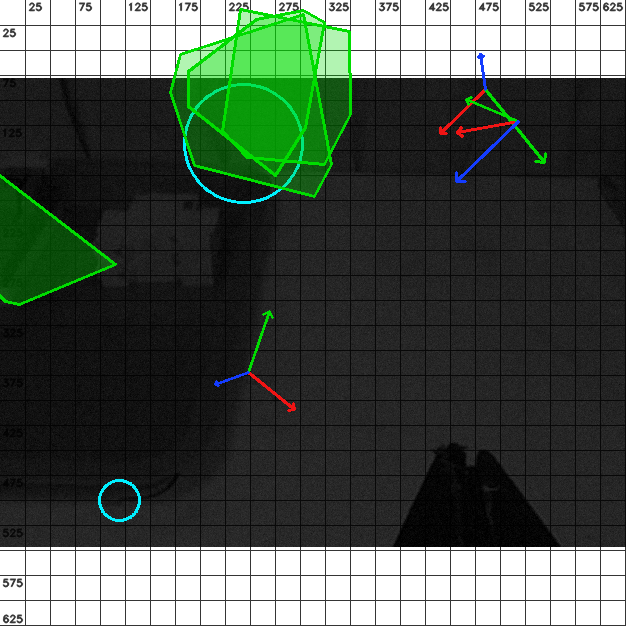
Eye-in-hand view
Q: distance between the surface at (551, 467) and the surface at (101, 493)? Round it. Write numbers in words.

twenty-three centimetres

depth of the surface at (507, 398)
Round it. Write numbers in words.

forty-nine centimetres

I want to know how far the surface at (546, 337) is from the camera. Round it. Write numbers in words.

fifty-three centimetres

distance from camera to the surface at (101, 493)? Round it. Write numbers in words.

forty-four centimetres

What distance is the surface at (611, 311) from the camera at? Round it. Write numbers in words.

fifty-six centimetres

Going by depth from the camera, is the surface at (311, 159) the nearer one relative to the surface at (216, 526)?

no

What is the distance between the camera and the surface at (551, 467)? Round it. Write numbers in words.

forty-four centimetres

